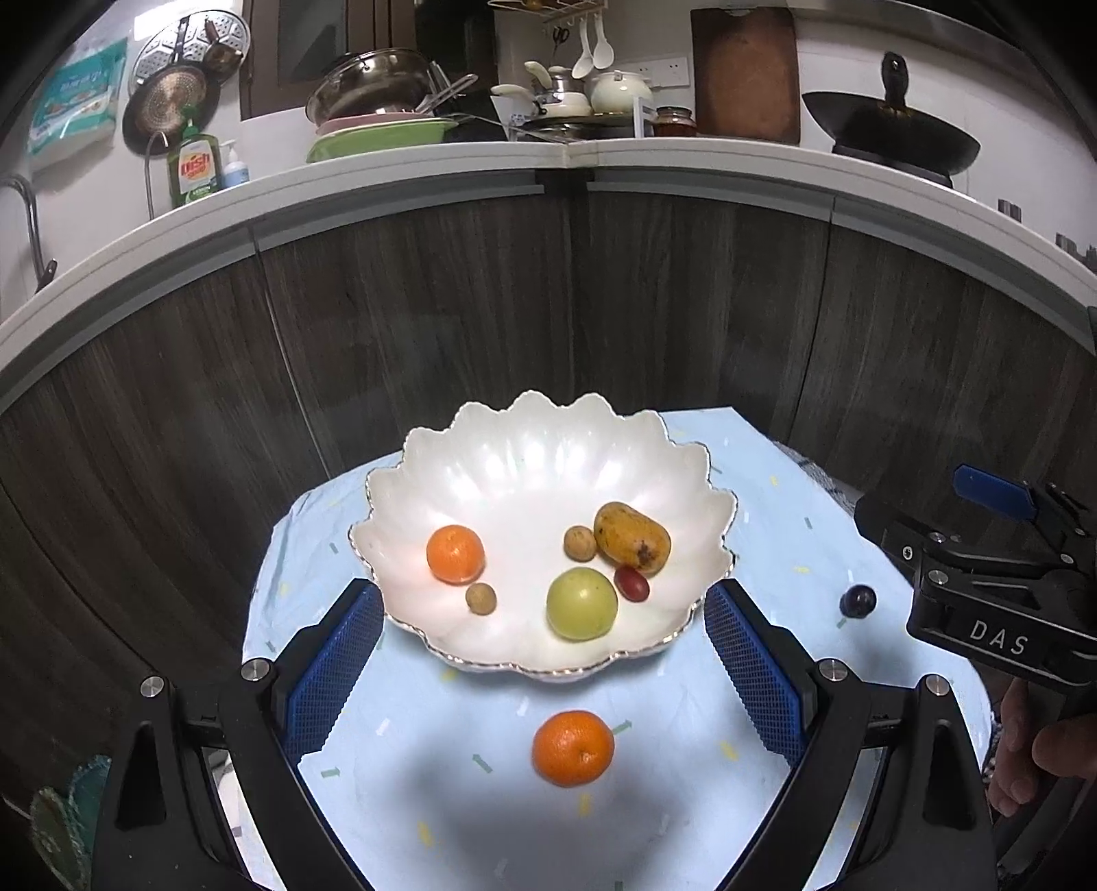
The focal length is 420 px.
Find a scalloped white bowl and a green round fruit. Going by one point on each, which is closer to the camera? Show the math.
Scalloped white bowl: at (527, 471), depth: about 40.7 cm
Green round fruit: at (581, 607), depth: about 25.4 cm
Comparison: 25.4 < 40.7
Closer to the camera: green round fruit
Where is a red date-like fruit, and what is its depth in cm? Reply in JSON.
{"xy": [630, 582], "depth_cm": 29.3}
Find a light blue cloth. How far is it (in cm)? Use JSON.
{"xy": [424, 780], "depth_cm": 19.8}
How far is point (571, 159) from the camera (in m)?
0.480
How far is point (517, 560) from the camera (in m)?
0.336
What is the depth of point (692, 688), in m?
0.242
